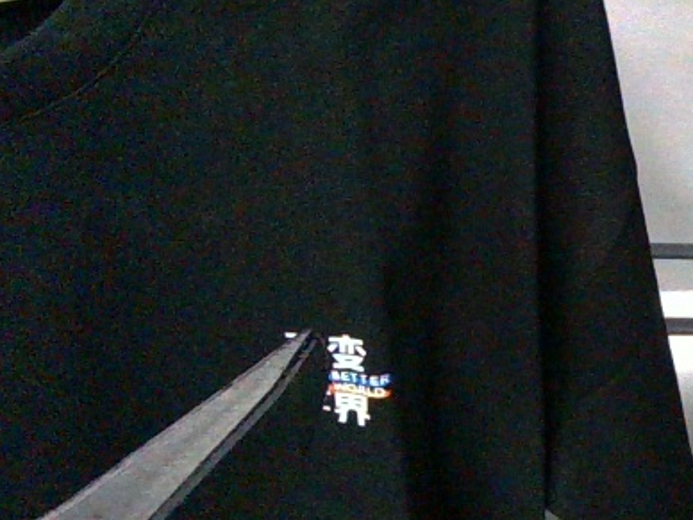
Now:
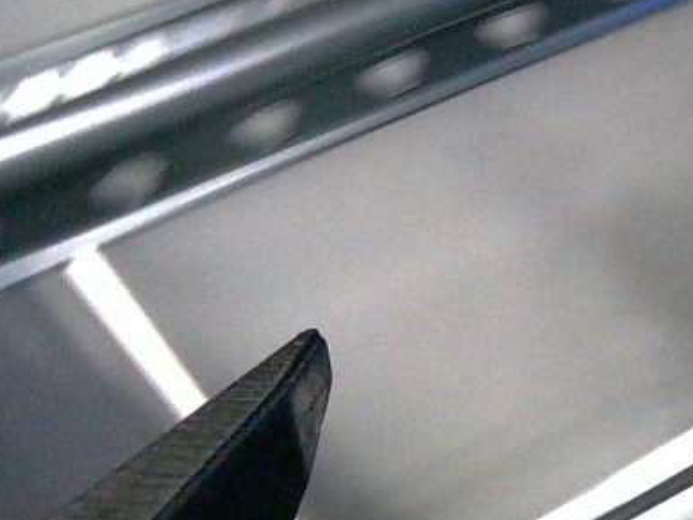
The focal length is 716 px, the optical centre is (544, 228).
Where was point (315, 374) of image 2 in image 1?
on the gripper
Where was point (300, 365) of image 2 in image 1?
on the gripper
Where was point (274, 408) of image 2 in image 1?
on the gripper
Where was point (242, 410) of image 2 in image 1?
on the gripper
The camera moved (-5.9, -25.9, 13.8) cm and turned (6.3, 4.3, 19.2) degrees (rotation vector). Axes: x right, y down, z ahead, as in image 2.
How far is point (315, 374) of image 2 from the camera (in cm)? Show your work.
In image 1: it moves with the camera, so can't triangulate
Estimated depth ≈ 9.4 cm
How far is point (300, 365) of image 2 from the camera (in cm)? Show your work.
In image 1: it moves with the camera, so can't triangulate
Estimated depth ≈ 8.9 cm
